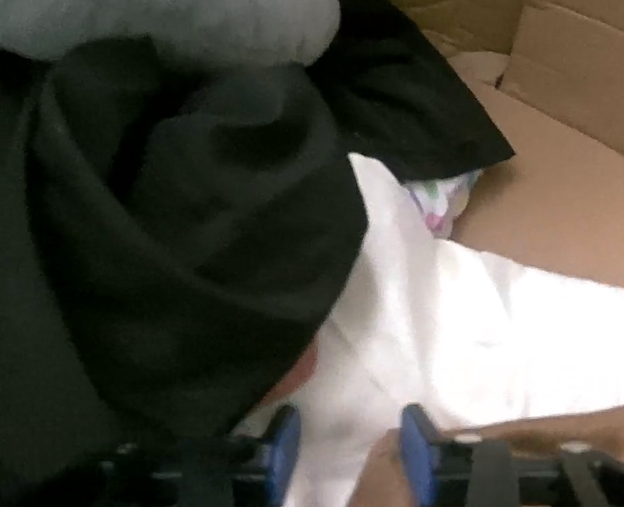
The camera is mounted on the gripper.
<question>Which is nearer in depth, the spot at pixel column 464, row 114 or the spot at pixel column 118, row 435?</question>
<answer>The spot at pixel column 118, row 435</answer>
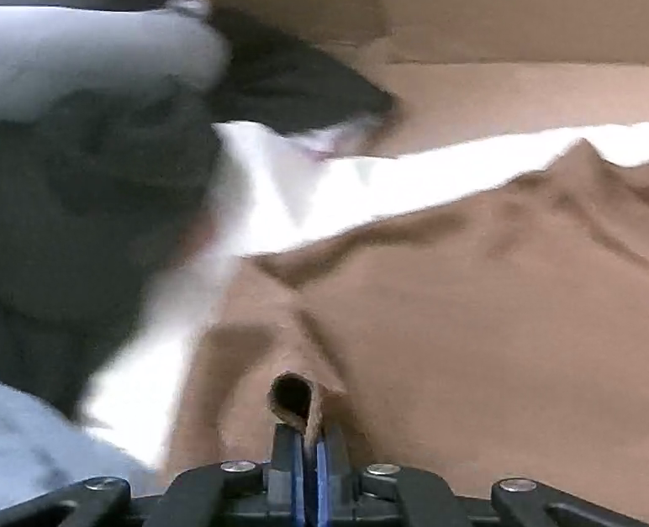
<question>Which is nearer in depth, the spot at pixel column 632, row 89 or the spot at pixel column 525, row 408?</question>
<answer>The spot at pixel column 525, row 408</answer>
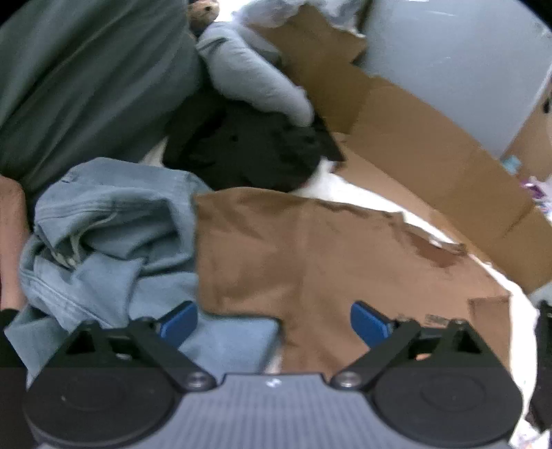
<question>Which is nearer in depth, the spot at pixel column 145, row 196 or the spot at pixel column 363, row 171?</question>
<answer>The spot at pixel column 145, row 196</answer>
